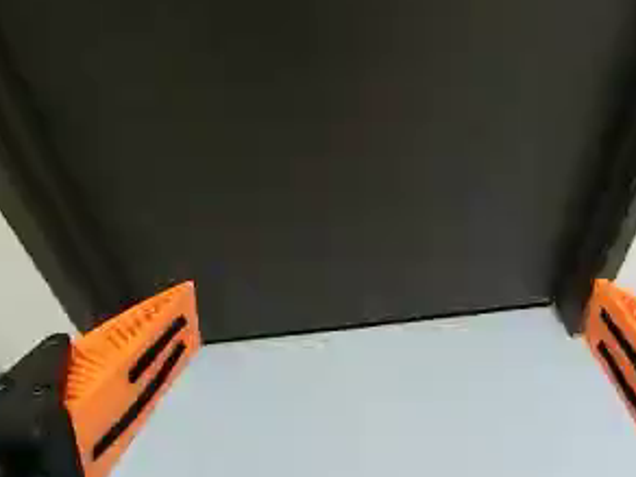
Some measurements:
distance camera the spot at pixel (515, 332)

103.5 cm.

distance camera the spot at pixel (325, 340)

106.3 cm.

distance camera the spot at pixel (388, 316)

109.6 cm.

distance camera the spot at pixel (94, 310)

92.8 cm.

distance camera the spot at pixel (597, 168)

84.9 cm.

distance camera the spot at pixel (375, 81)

71.0 cm.

